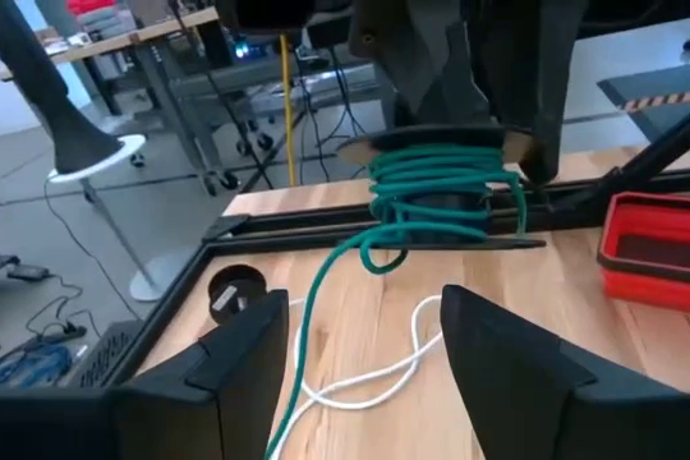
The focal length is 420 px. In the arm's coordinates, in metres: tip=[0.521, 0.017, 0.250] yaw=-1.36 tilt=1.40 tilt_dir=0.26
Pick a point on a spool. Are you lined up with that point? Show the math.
Spool: at (437, 192)
Where the gripper would land if lowered straight down: below the image
Error right in the image ≈ 0.024 m
Error up in the image ≈ 0.022 m
Image right, in the arm's axes = (cos(yaw), sin(yaw)) = (cos(-1.36), sin(-1.36)) = (0.209, -0.978)
Image up, in the arm's axes = (-sin(yaw), cos(yaw)) = (0.978, 0.209)
Move = error right × image right + error up × image up = 0.024 × (0.209, -0.978) + 0.022 × (0.978, 0.209) = (0.027, -0.019) m
Goal = tip + move = (0.521, 0.017) + (0.027, -0.019) = (0.548, -0.002) m
Distance to move = √(0.027² + (-0.019)²) = 0.033 m
Lined up (within 0.02 m)? 0.033 ≥ 0.02, so no
